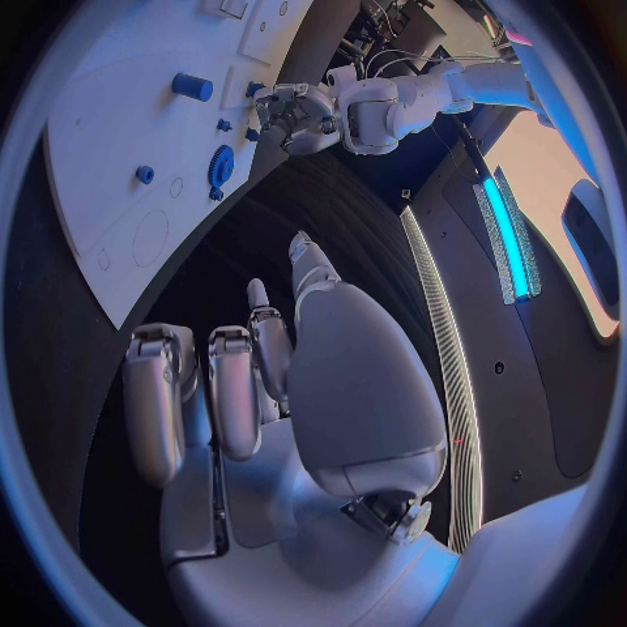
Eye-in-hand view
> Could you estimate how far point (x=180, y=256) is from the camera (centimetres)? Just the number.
26.2
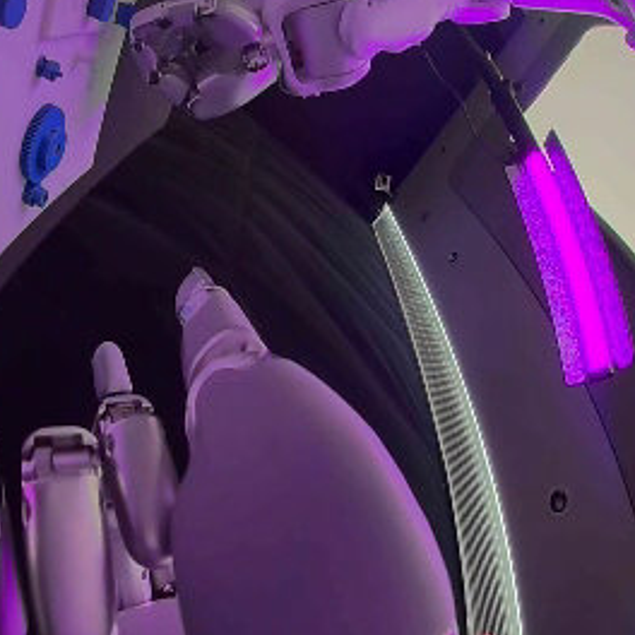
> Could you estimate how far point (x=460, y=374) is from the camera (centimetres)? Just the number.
182.5
